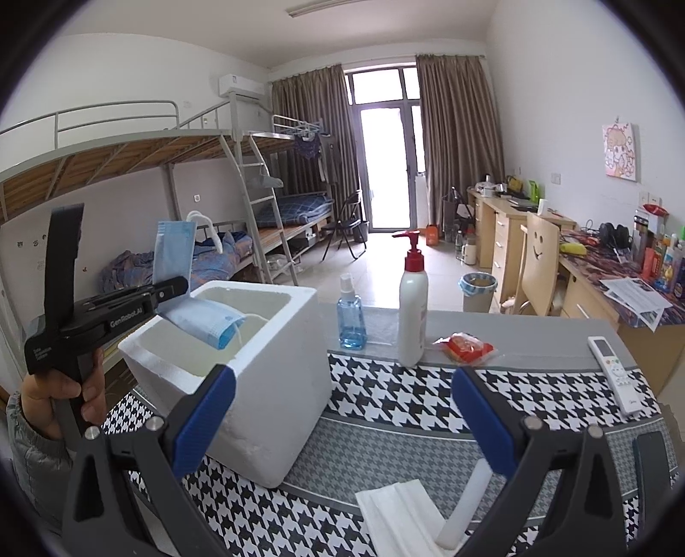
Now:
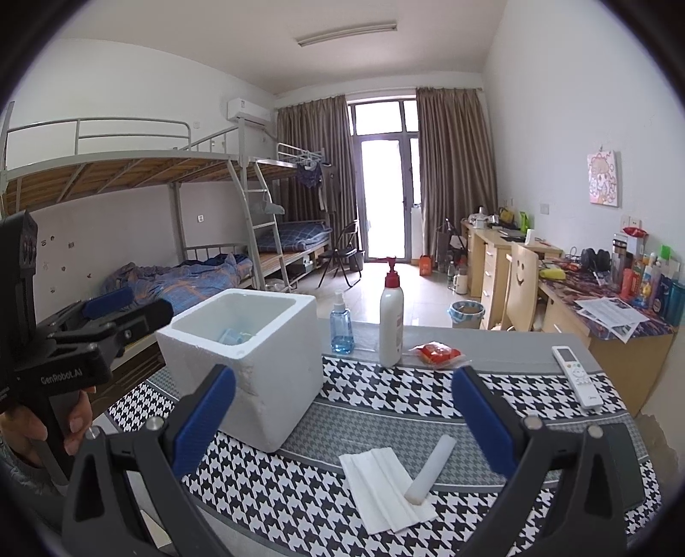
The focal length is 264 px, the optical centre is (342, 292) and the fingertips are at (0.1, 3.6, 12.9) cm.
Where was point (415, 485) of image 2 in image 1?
[448, 527]
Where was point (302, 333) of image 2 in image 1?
[301, 338]
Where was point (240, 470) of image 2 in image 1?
[238, 509]
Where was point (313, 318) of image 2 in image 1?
[315, 317]
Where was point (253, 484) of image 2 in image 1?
[254, 527]
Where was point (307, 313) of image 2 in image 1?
[308, 312]
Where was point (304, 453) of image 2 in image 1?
[312, 488]
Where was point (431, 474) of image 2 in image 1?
[467, 511]
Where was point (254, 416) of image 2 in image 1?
[243, 459]
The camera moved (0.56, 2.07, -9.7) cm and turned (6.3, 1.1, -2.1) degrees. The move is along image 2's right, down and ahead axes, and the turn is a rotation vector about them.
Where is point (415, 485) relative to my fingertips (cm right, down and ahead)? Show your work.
Match in image 1: (448, 527)
Lens distortion: too large to triangulate
Depth ≈ 22.7 cm
Right of the camera ≈ 8.1 cm
Down from the camera ≈ 21.6 cm
Offset = (right, down, depth) − fingertips = (8.1, 21.6, 22.7) − (0.1, 3.6, 12.9) = (8.0, 18.0, 9.8) cm
Between the fingers? no
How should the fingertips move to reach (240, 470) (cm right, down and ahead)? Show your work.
Match in image 1: (238, 509)
Lens distortion: too large to triangulate
Depth ≈ 26.2 cm
Right of the camera ≈ -13.1 cm
Down from the camera ≈ 23.0 cm
Offset = (right, down, depth) − fingertips = (-13.1, 23.0, 26.2) − (0.1, 3.6, 12.9) = (-13.2, 19.4, 13.3) cm
Between the fingers? no
